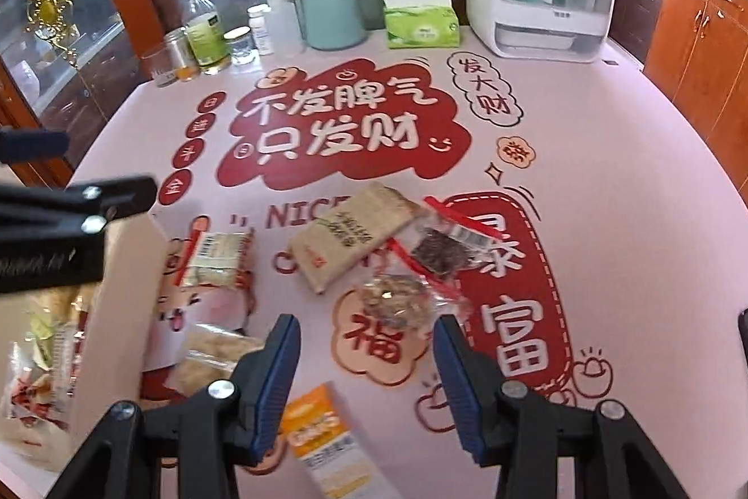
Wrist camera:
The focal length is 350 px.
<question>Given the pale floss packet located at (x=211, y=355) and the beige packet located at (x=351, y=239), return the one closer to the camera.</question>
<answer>the pale floss packet</answer>
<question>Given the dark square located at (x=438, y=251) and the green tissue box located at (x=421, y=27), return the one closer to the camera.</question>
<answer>the dark square</answer>
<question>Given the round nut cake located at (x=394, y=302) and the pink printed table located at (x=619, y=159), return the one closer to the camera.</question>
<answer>the round nut cake</answer>
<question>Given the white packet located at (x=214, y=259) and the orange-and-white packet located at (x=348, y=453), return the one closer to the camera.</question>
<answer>the orange-and-white packet</answer>
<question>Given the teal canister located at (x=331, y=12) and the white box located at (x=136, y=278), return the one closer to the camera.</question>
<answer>the white box</answer>
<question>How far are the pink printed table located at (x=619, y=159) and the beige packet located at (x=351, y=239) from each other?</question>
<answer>~36.1 centimeters</answer>
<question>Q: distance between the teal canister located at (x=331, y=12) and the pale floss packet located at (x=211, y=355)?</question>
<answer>~55.3 centimeters</answer>
